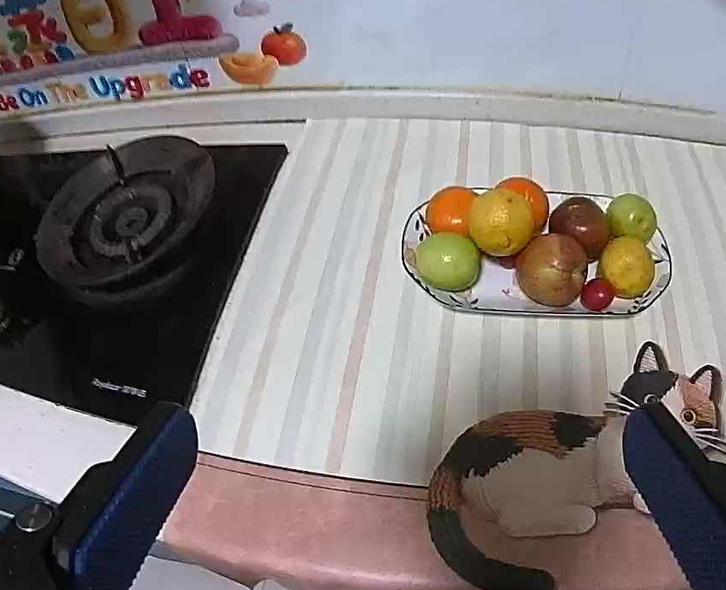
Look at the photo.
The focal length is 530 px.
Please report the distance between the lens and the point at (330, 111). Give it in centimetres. 68.6cm
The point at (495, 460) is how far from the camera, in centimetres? 40.7cm
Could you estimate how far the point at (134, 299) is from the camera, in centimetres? 54.3cm
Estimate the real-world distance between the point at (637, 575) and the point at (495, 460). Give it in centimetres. 15.8cm
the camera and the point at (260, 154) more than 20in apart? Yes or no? Yes
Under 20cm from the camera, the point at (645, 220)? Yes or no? No
